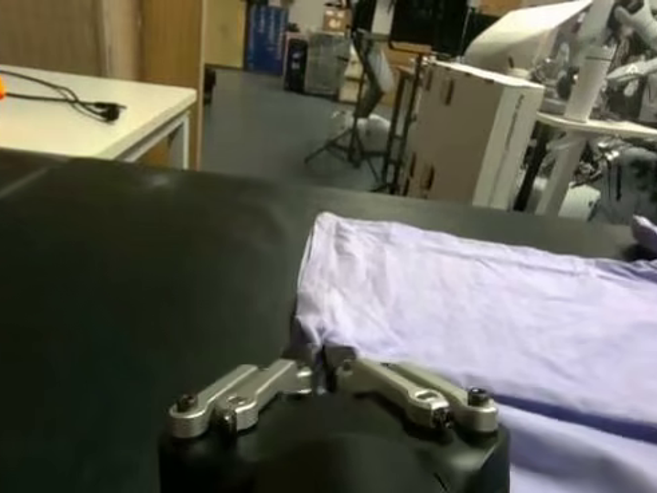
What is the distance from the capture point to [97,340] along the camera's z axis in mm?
247

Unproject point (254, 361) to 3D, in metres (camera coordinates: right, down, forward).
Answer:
(-0.043, 0.067, 0.255)

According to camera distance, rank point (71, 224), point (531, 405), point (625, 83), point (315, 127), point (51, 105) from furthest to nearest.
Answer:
point (315, 127), point (625, 83), point (51, 105), point (71, 224), point (531, 405)

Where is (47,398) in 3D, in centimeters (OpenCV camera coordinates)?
(-14.0, 7.5, 20.8)

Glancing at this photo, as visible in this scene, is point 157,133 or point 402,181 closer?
point 157,133

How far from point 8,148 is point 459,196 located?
1167 mm

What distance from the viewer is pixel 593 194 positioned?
278.3cm

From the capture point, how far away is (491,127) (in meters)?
1.20

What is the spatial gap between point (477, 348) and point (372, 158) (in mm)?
3400

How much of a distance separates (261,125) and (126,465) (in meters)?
4.26

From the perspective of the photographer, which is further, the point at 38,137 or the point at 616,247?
the point at 38,137

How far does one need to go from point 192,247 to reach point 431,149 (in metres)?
1.41

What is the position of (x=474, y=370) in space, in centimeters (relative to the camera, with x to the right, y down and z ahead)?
(9.1, 7.7, 27.9)

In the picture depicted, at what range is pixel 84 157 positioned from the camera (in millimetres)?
499

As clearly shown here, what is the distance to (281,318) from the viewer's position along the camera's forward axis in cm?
29.3

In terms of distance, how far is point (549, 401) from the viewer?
0.886 ft

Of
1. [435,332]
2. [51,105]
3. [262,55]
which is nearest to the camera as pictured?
[435,332]

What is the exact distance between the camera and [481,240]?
45.2 centimetres

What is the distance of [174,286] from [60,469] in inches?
5.70

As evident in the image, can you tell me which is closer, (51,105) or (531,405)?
(531,405)

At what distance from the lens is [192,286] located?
310mm

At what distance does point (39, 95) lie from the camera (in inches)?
29.97

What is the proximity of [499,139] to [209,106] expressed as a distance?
402.0 cm
